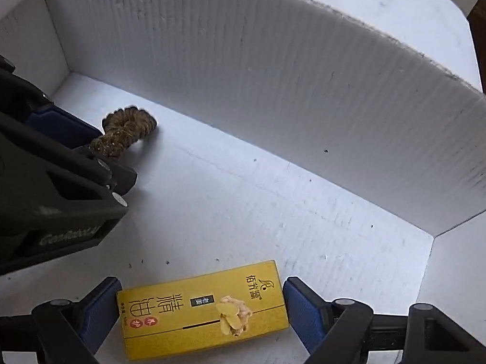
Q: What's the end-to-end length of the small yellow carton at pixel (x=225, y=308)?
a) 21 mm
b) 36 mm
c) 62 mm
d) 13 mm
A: c
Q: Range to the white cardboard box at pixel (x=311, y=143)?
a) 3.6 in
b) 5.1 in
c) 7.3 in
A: c
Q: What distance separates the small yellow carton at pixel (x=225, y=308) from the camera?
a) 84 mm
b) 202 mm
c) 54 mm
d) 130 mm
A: d
